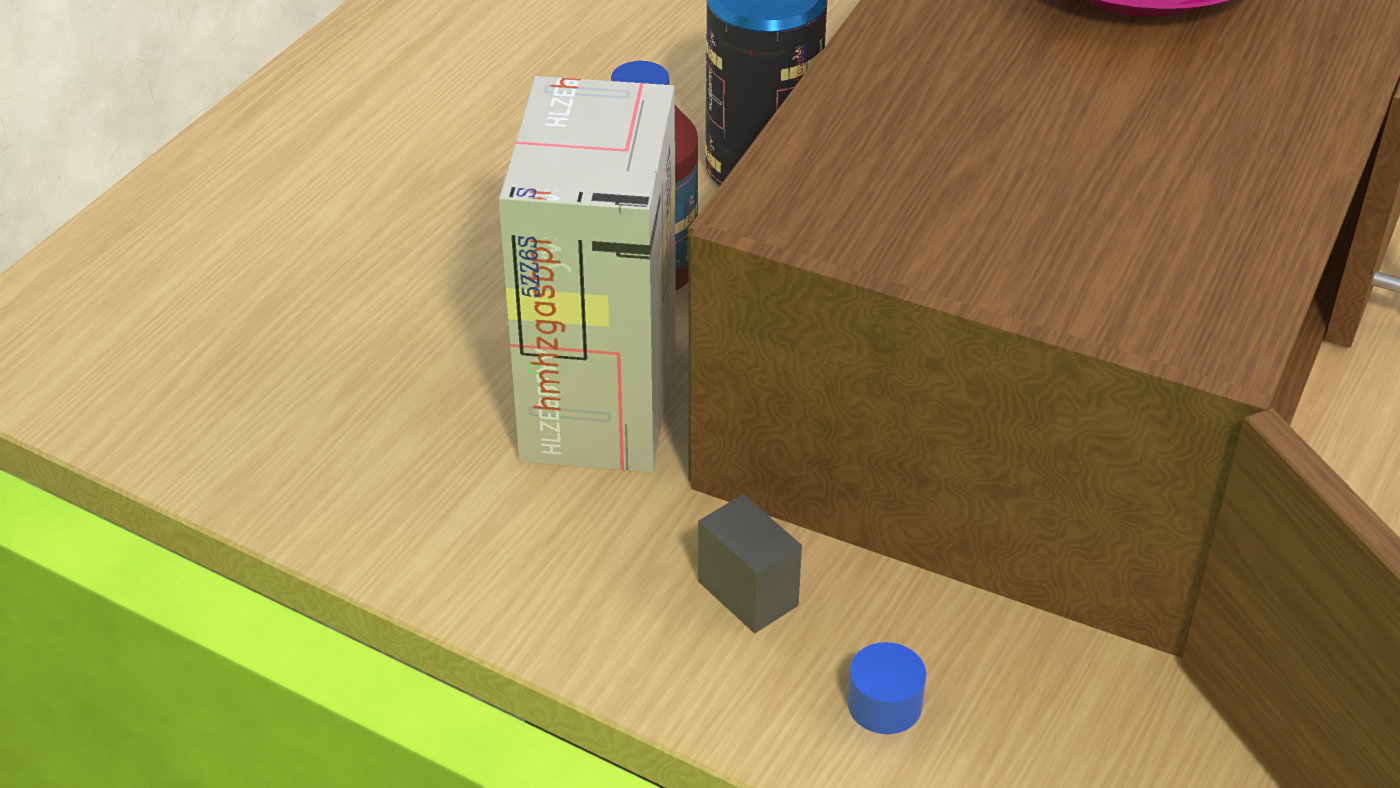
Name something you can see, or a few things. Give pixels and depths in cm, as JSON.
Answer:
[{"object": "block", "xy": [749, 563], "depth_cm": 95.0}, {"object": "can", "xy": [753, 69], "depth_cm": 114.3}]

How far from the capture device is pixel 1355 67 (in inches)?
40.43

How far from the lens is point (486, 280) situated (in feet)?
3.79

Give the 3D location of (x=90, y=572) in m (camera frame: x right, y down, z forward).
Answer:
(-0.155, 0.045, 0.533)

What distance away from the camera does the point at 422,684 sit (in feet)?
1.66

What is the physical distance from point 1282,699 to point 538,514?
362mm

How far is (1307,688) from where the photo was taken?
2.847 feet

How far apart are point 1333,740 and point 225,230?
2.176ft

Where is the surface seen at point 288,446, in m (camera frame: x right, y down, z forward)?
(-0.208, 0.027, 1.063)

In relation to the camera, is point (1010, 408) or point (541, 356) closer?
point (1010, 408)

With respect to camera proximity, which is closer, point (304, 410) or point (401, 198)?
point (304, 410)

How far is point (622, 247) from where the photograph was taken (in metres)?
0.95

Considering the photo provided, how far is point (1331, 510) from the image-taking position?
814 mm

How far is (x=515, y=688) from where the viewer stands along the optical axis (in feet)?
3.15

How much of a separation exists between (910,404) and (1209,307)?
137 mm

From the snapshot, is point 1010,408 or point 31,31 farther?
point 31,31

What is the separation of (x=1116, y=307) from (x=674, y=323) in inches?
10.99

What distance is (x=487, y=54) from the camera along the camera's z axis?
1.31m
